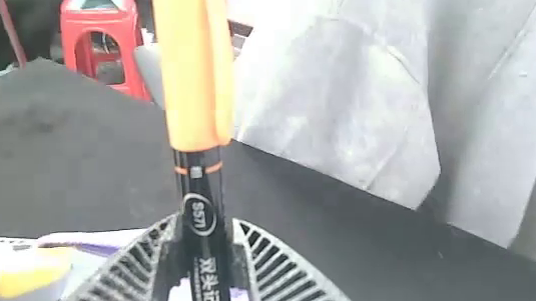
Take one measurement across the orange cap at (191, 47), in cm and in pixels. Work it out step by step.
Real size ≈ 1.8 cm
Endpoints: (160, 52), (231, 43)
Apparent size = √((231 - 160)² + (52 - 43)²) = 72 px
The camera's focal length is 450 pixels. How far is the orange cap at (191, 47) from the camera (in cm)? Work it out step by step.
Distance = focal length · real size / apparent size = 450 · 1.8 / 72 = 11.2 cm
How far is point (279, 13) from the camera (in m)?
0.438
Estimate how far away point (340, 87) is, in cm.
45.3
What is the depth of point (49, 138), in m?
0.526
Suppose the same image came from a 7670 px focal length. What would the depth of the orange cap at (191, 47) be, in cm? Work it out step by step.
Distance = focal length · real size / apparent size = 7670 · 1.8 / 72 = 191.8 cm
